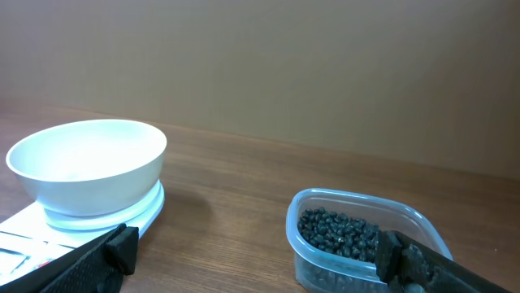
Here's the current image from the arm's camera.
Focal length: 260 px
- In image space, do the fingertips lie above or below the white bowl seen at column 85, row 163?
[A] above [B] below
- B
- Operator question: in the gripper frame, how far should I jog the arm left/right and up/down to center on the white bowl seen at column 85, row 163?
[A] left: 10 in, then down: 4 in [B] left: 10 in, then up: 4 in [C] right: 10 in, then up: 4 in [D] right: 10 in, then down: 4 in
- A
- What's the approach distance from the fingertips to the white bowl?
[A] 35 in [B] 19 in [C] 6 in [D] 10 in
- D
